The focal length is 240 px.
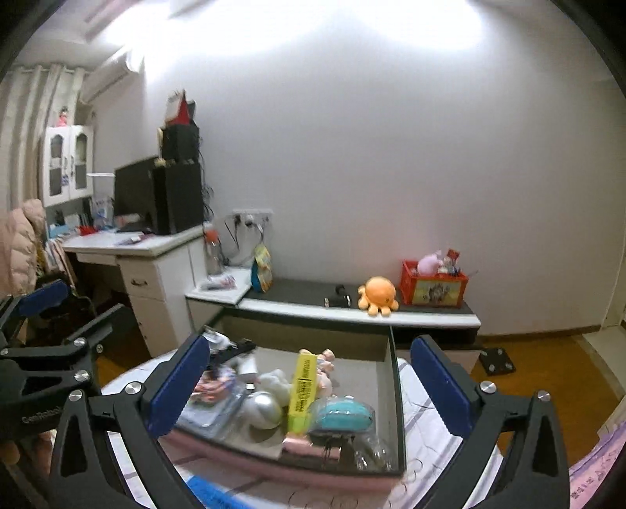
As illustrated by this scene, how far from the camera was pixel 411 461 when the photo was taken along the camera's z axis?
0.18 metres

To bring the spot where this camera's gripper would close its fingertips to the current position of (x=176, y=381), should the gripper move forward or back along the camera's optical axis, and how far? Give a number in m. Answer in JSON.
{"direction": "back", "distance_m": 0.054}

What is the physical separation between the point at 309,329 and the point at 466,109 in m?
1.39

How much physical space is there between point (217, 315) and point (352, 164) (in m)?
1.03

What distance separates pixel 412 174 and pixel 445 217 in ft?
0.96

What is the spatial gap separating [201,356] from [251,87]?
1430 millimetres

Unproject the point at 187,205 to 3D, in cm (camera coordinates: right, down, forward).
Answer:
(-63.1, -33.0, 112.1)

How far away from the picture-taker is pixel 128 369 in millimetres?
1092

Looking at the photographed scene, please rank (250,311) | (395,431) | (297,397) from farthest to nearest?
(250,311)
(297,397)
(395,431)

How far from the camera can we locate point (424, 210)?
3.707 ft

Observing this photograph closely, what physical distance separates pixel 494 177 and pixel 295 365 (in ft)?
4.61

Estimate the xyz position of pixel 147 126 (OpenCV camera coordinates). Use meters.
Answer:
(-1.134, -1.004, 1.204)

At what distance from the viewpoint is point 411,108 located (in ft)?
3.13

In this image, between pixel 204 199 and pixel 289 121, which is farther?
pixel 204 199

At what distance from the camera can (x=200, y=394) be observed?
22.0 centimetres

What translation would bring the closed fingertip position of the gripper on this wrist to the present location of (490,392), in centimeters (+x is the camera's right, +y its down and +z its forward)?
(6.3, 0.7, -7.1)

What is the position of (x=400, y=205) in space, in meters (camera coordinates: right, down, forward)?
(0.477, -0.322, 1.145)

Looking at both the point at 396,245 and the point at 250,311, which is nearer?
the point at 250,311

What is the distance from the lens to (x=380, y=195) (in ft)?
3.76

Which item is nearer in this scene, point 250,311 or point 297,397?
point 297,397

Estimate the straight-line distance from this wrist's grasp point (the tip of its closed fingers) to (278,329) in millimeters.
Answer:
253

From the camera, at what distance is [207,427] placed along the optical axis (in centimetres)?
19.3

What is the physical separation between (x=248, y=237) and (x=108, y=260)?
0.82 meters

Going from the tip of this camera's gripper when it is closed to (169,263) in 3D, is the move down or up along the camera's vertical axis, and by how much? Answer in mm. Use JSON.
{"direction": "up", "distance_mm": 59}

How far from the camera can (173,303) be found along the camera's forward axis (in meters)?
1.02

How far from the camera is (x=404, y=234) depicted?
1191 millimetres

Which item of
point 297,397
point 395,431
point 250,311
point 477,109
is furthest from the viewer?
point 477,109
